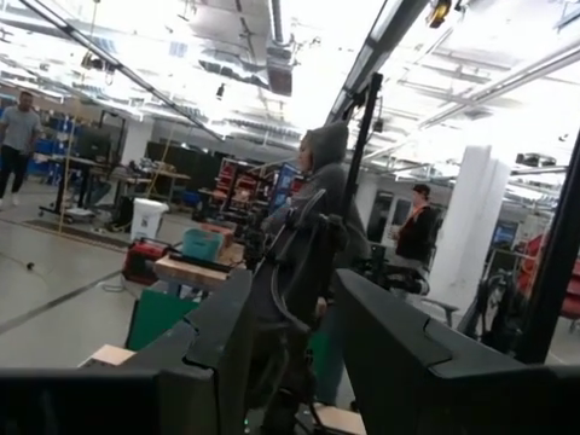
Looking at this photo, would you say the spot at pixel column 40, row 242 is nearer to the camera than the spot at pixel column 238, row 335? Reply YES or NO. NO
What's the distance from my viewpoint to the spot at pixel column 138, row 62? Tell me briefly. Roughly 17.1 ft from the viewpoint.
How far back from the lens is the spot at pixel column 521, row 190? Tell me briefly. Roughly 17.4 ft from the viewpoint.
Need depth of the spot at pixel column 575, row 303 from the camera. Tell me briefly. The depth is 16.9 ft.
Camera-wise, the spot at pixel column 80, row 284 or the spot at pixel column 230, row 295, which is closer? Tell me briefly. The spot at pixel column 230, row 295 is nearer the lens.
